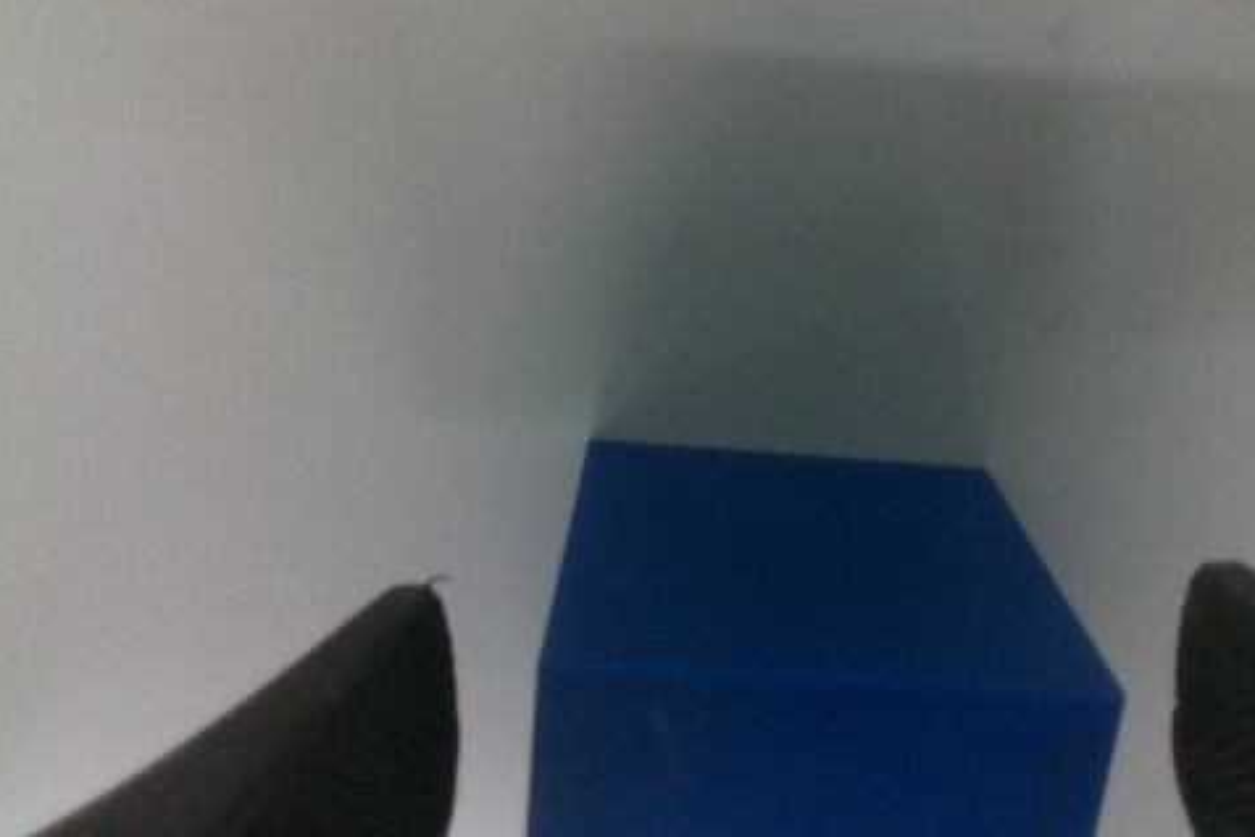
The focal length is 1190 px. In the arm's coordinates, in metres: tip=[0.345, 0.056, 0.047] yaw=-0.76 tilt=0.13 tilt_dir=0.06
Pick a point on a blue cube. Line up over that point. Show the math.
Blue cube: pixel (822, 669)
Spot straight below the gripper: (823, 656)
Error right in the image ≈ -0.001 m
Error up in the image ≈ 0.003 m
Image right, in the arm's axes = (cos(yaw), sin(yaw)) = (cos(-0.76), sin(-0.76)) = (0.725, -0.689)
Image up, in the arm's axes = (-sin(yaw), cos(yaw)) = (0.689, 0.725)
Move = error right × image right + error up × image up = -0.001 × (0.725, -0.689) + 0.003 × (0.689, 0.725) = (0.001, 0.003) m
New position = tip + move = (0.345, 0.056) + (0.001, 0.003) = (0.346, 0.059) m
Distance to move = √(0.001² + 0.003²) = 0.003 m
Lined up to begin with (within 0.02 m)? 0.003 < 0.02, so yes
